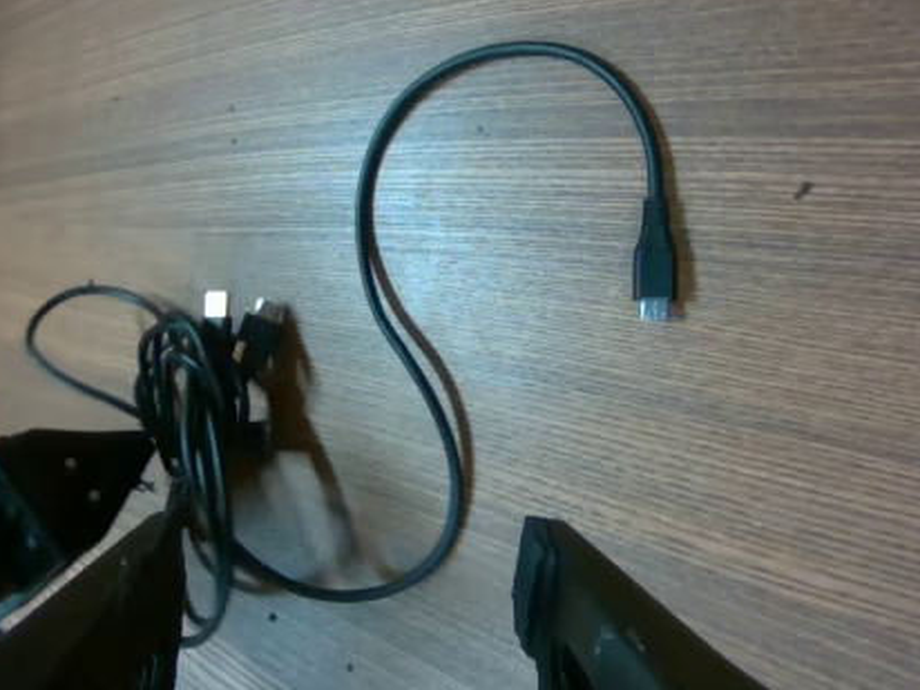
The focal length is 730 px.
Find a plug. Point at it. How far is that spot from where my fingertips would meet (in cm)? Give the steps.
Where the fingertips would meet: pixel (359, 552), depth ~ 9.5 cm
Plug: pixel (653, 264), depth ~ 26.3 cm
Ahead = object depth - fingertip depth = 26.3 - 9.5 = 16.8 cm
Right of the fingertips ~ 10.7 cm
Down from the fingertips ~ -4.3 cm
Straight-line distance = sqrt(ahead**2 + right**2 + down**2) = sqrt(16.8**2 + 10.7**2 + (-4.3)**2) = 20.4 cm
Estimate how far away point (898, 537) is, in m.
0.22
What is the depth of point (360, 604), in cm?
34.2
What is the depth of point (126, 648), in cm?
7.3
